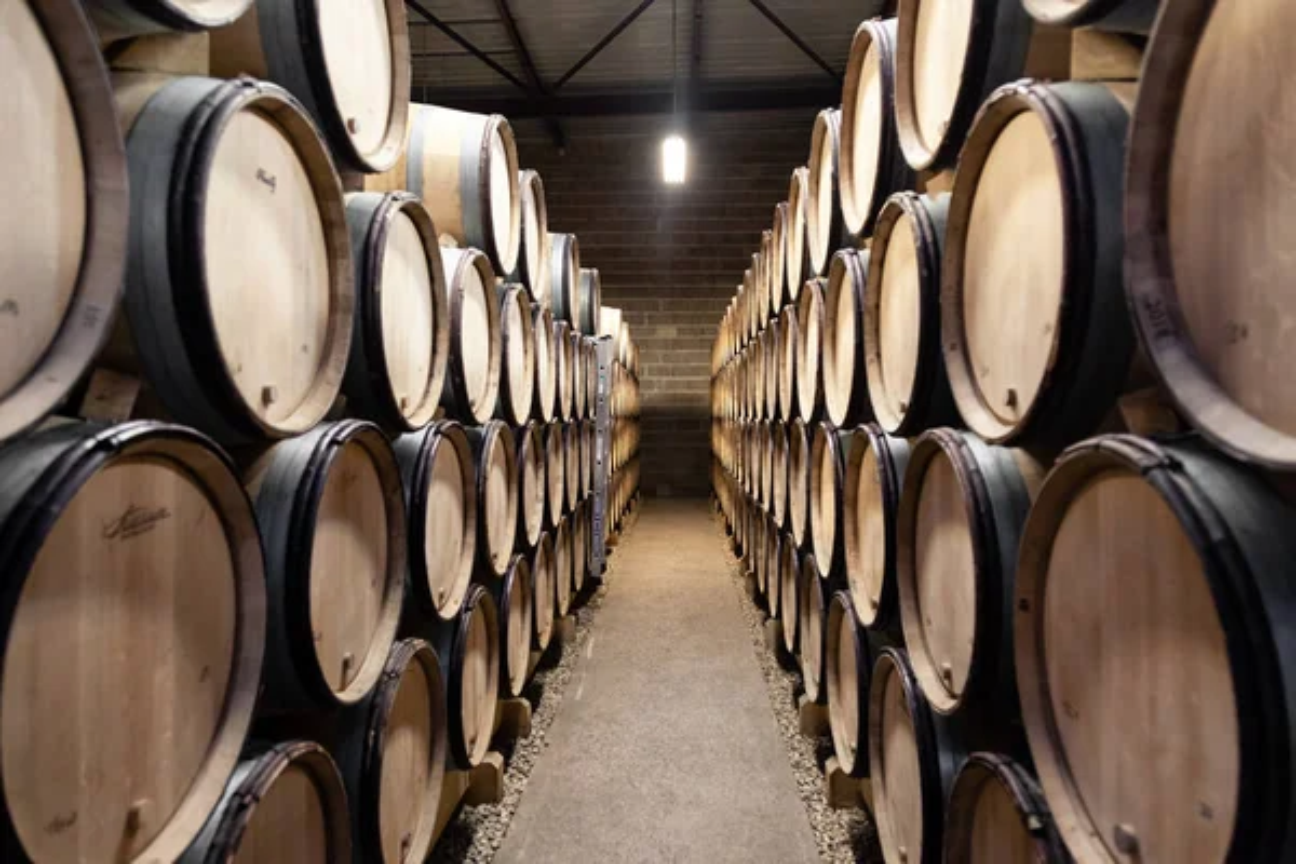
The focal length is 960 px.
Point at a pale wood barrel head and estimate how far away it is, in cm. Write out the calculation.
Location: (266, 266)
Edge pixels: (251, 106), (281, 424)
Apparent size = sqrt((281 - 251)^2 + (424 - 106)^2) = 319 px
True size: about 56.1 cm
Depth = focal length * true size / apparent size = 960 * 56.1 / 319 = 168.8 cm
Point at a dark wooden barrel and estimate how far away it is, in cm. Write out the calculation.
Location: (234, 255)
Edge pixels: (208, 78), (264, 437)
Apparent size = sqrt((264 - 208)^2 + (437 - 78)^2) = 363 px
True size: about 59.7 cm
Depth = focal length * true size / apparent size = 960 * 59.7 / 363 = 157.9 cm
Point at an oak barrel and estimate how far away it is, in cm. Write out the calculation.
Location: (1040, 264)
Edge pixels: (1027, 441), (1048, 87)
Apparent size = sqrt((1048 - 1027)^2 + (441 - 87)^2) = 355 px
True size: about 56.7 cm
Depth = focal length * true size / apparent size = 960 * 56.7 / 355 = 153.3 cm
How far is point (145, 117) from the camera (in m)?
1.457
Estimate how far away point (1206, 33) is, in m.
1.127
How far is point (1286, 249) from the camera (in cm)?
104.9
